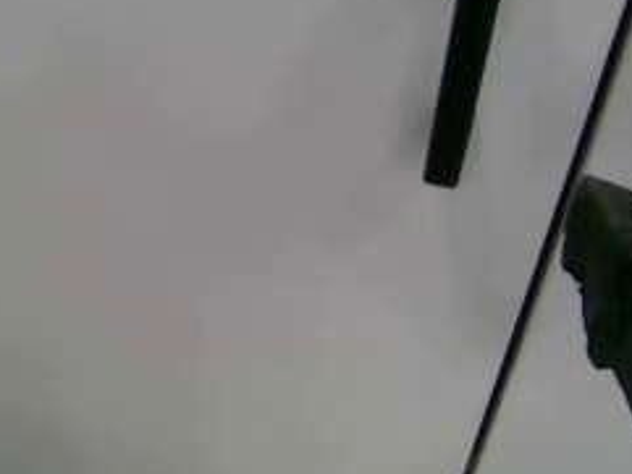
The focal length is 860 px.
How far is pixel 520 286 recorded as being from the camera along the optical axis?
0.314 meters

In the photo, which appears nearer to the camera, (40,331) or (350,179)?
(350,179)

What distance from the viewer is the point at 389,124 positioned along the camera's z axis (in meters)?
0.284

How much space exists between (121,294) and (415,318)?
124mm

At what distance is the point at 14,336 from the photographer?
15.80 inches

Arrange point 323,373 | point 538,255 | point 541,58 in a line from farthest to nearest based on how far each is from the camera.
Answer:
point 323,373
point 538,255
point 541,58

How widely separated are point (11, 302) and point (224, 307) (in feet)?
0.358

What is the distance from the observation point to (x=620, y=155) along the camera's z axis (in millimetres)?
275

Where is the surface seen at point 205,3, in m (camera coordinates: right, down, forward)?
(-0.036, -0.075, 0.270)

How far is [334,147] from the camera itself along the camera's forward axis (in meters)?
0.294

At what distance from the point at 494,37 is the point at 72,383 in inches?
10.49

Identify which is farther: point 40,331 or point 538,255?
point 40,331

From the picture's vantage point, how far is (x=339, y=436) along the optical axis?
38.6 cm

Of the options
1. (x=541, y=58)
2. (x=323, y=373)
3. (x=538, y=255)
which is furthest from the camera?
(x=323, y=373)

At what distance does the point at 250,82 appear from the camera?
11.21 inches

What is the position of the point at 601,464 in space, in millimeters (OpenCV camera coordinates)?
(110, 90, 359)

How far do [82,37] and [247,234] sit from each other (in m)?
0.095

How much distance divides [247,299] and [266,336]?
20 mm

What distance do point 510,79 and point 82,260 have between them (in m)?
0.190

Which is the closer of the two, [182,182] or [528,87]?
[528,87]

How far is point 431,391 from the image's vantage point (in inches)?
14.02

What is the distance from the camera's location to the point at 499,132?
10.94 inches

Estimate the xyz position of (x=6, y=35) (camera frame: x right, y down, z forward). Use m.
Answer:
(-0.112, -0.073, 0.294)
